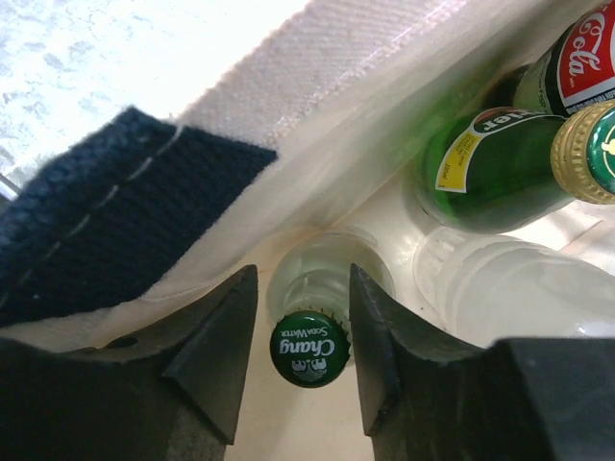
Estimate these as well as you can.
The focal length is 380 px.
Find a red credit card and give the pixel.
Can't see any red credit card.
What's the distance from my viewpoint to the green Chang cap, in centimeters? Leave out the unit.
12.6
